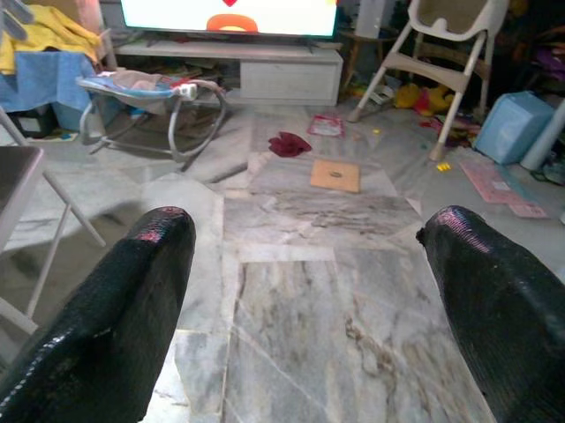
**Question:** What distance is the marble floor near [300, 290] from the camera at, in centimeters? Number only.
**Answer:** 108.3

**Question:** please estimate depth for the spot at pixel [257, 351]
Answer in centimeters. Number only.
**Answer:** 92.5

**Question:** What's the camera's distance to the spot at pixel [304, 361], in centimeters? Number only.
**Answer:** 91.1

